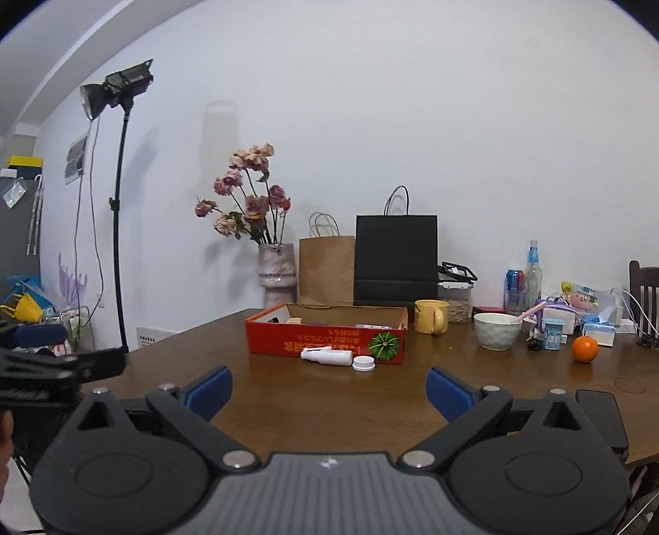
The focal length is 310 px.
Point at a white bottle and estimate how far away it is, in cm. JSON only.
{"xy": [327, 356], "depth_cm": 57.4}
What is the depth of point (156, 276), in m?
1.341
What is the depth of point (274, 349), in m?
0.628
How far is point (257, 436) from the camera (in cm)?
33.6
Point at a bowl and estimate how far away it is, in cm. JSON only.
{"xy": [496, 331], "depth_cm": 59.8}
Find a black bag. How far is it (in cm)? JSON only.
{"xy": [396, 259], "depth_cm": 91.0}
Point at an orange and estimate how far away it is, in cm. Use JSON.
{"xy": [584, 349], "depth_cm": 47.1}
